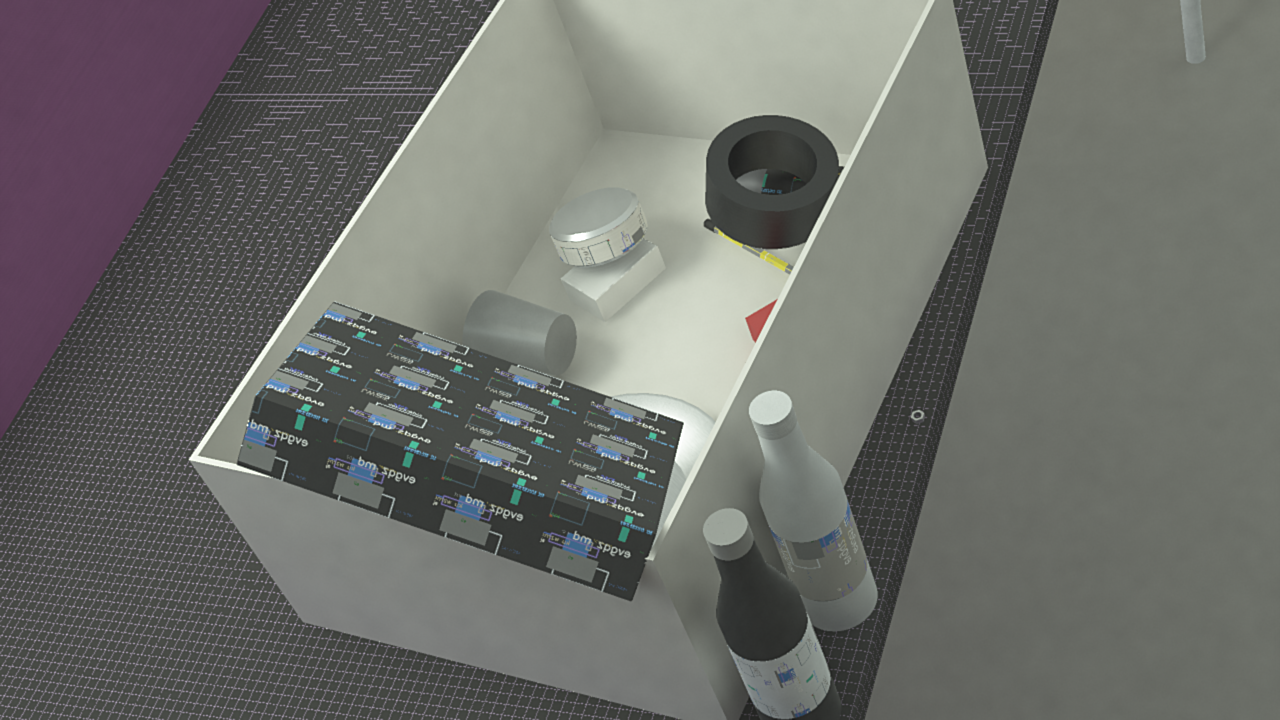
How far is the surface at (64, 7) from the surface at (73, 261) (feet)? The straight-line distance between the surface at (64, 7) and the surface at (73, 261) is 0.8 ft.
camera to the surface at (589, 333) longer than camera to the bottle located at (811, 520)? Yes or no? Yes.
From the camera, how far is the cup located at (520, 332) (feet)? The cup located at (520, 332) appears at a camera distance of 5.7 ft.
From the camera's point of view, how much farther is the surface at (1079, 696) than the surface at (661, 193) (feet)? Measured from the camera, the surface at (1079, 696) sits behind the surface at (661, 193) by 1.5 ft.
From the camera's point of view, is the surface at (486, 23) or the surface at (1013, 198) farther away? Of the surface at (1013, 198) and the surface at (486, 23), the one farther from the camera is the surface at (1013, 198).
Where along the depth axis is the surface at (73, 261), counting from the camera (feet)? The camera depth at the surface at (73, 261) is 6.6 ft.
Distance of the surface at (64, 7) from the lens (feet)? The camera depth at the surface at (64, 7) is 6.5 ft.
